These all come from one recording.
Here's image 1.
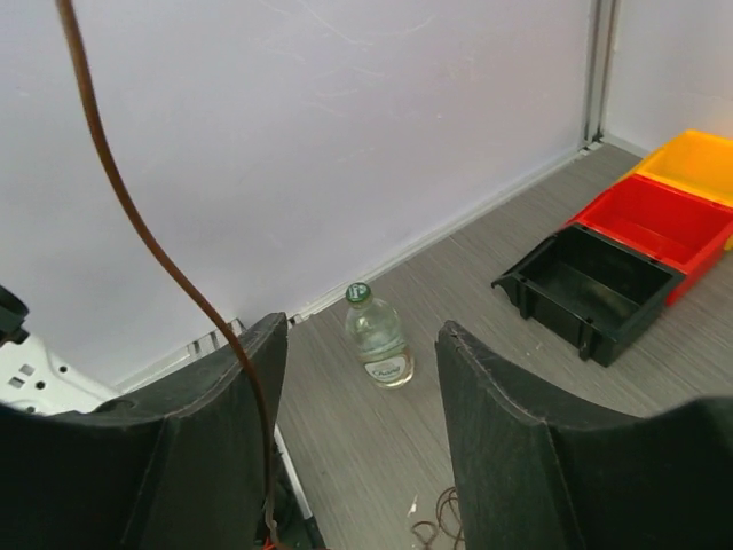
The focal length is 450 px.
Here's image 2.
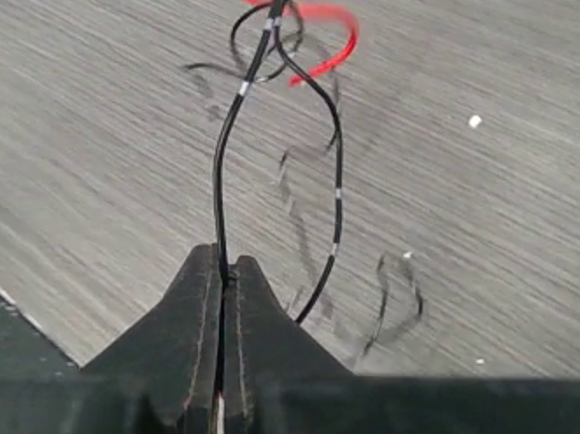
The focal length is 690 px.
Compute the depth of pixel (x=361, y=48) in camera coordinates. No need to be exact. 0.31 m
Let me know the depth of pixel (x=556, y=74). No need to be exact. 0.28 m
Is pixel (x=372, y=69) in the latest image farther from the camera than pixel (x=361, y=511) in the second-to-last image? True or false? False
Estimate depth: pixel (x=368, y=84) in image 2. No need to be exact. 0.31 m
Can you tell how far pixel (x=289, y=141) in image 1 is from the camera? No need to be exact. 0.59 m
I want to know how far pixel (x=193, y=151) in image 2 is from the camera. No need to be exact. 0.33 m
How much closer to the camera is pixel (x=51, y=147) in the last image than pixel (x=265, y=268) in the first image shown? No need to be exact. 0.34 m
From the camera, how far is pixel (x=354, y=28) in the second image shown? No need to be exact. 0.31 m
